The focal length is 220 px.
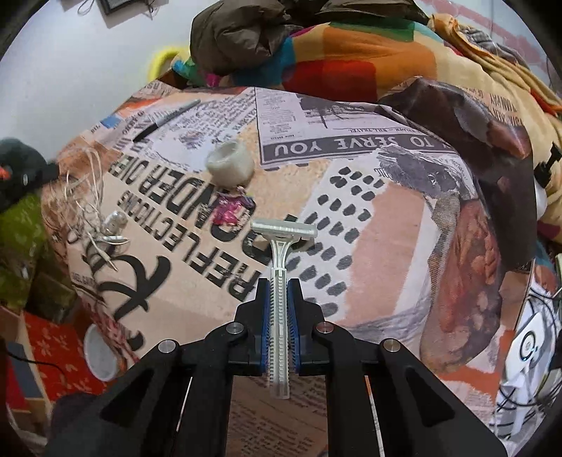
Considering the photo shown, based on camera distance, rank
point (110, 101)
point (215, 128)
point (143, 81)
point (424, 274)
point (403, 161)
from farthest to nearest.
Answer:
point (143, 81) > point (110, 101) > point (215, 128) > point (403, 161) > point (424, 274)

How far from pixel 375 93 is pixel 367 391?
1.120ft

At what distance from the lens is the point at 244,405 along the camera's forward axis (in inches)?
3.96

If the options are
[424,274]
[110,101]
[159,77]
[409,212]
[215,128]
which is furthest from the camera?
[110,101]

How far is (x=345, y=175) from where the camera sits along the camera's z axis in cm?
16.7

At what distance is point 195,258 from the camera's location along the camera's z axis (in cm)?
15.7

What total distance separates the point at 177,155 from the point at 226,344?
229 millimetres

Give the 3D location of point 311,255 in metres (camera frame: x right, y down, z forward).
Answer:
(0.024, 0.015, 0.141)

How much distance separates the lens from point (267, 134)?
211mm

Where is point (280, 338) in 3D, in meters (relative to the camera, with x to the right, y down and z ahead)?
(0.003, 0.053, 0.100)

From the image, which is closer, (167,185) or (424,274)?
(424,274)

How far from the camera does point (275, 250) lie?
13.4cm

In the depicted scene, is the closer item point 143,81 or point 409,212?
point 409,212

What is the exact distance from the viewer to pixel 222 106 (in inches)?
10.52

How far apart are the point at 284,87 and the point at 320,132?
22.0 cm

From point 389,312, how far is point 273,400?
0.287ft

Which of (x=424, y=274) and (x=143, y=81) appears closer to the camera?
(x=424, y=274)

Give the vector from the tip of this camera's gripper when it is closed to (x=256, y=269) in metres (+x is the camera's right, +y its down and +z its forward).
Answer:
(-0.013, -0.012, 0.015)

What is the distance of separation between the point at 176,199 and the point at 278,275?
0.13 metres

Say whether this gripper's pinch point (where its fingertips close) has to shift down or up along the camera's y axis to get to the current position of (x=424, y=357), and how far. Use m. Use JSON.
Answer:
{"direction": "down", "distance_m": 0.044}

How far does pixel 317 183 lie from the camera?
6.60 inches

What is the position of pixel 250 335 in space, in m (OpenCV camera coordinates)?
(-0.009, 0.039, 0.076)

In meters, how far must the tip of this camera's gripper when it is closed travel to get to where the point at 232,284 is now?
0.03

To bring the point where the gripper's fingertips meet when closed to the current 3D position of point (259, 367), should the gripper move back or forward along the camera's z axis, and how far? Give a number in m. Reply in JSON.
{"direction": "back", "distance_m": 0.064}

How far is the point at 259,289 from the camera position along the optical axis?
0.351 ft

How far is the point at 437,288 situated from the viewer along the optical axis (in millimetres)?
116
